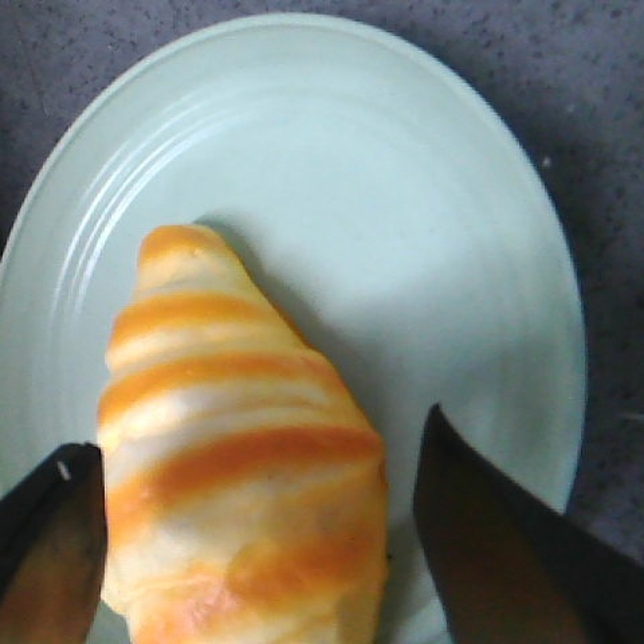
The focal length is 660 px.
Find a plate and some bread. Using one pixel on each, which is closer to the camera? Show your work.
Plate: at (373, 193), depth ≈ 18.8 cm
Bread: at (244, 486), depth ≈ 13.6 cm
Comparison: 13.6 < 18.8
Answer: bread
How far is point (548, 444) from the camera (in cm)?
14.3
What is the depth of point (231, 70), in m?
0.202
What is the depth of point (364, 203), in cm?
19.0
